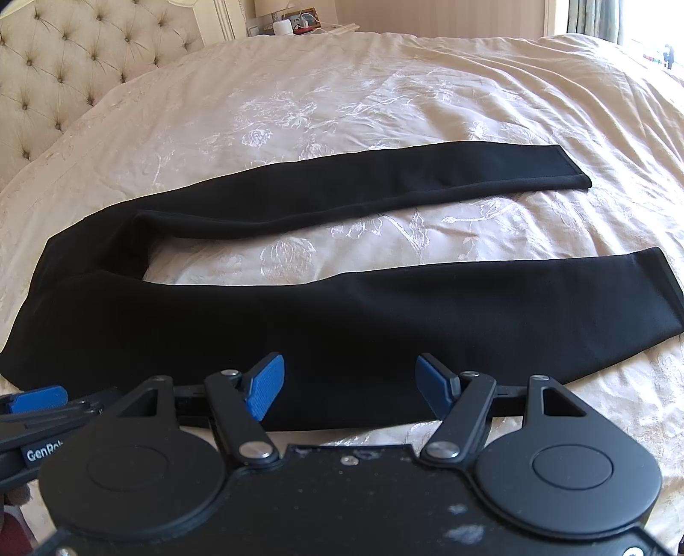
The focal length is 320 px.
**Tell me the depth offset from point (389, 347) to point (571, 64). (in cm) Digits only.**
24.3

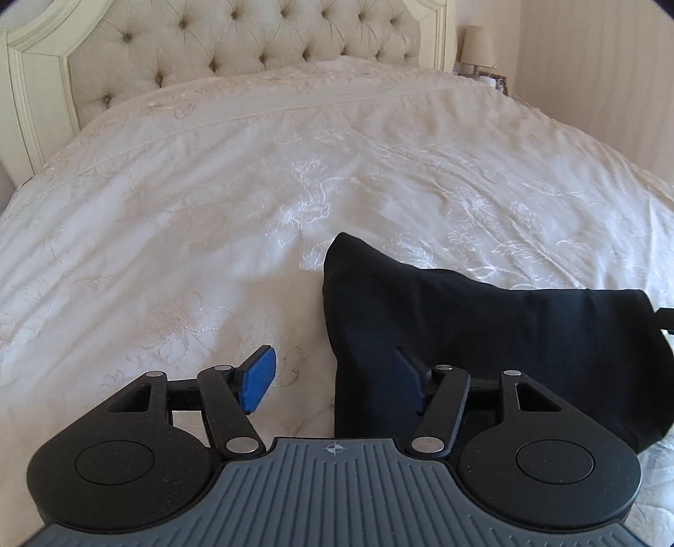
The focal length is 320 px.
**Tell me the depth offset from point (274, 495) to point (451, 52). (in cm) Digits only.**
115.1

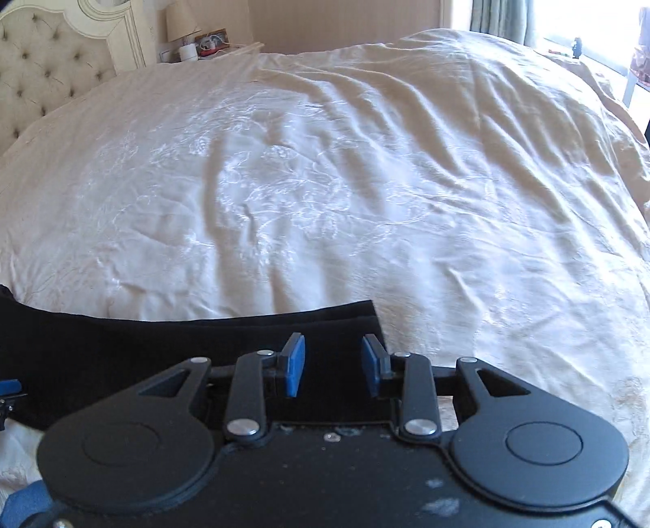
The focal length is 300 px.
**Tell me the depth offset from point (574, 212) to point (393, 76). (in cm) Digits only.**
21.3

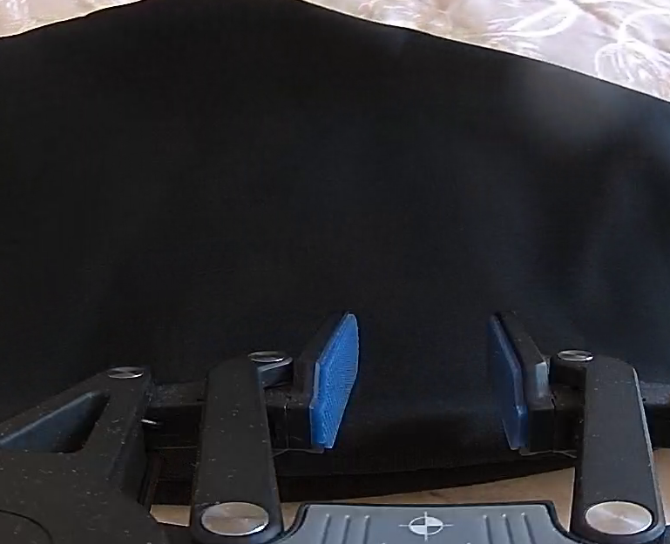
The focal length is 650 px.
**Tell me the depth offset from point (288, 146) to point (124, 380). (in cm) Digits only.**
-10.7

